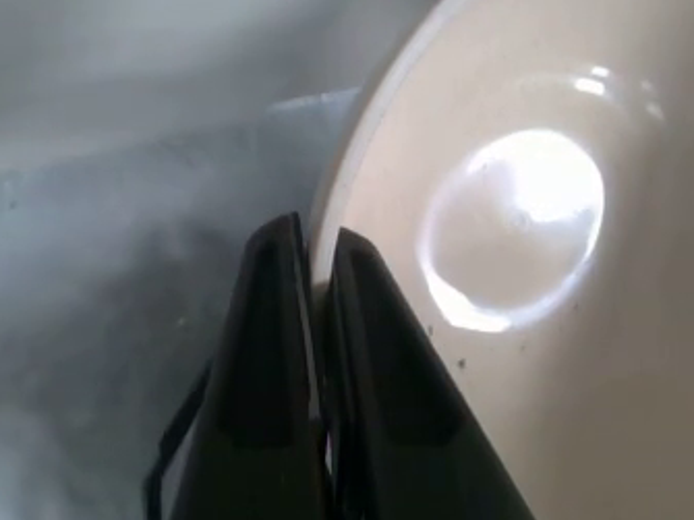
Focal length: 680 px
Estimate how far the surface at (92, 475) lies from the surface at (121, 156) in the physical scene. Use a full sentence. Answer: Going straight from the surface at (121, 156) to the surface at (92, 475) covers 15.6 inches.
Quick one: depth of the surface at (106, 427)? Use a full sentence. Answer: As far as I can tell, the surface at (106, 427) is 31.4 inches from the camera.
Report the depth value at the surface at (148, 181). Use a full sentence. Answer: From the viewpoint of this photo, the surface at (148, 181) is 32.7 inches away.
Can you tell how far the surface at (25, 487) is from the camera? Use a full sentence. Answer: The distance between the lens and the surface at (25, 487) is 29.9 inches.
Determine the distance from the surface at (148, 181) to the surface at (143, 172). Use a full sentence. Answer: The 3D distance between the surface at (148, 181) and the surface at (143, 172) comes to 0.5 inches.
the surface at (48, 266) further than 20 inches from cam
Reply YES or NO. Answer: YES.
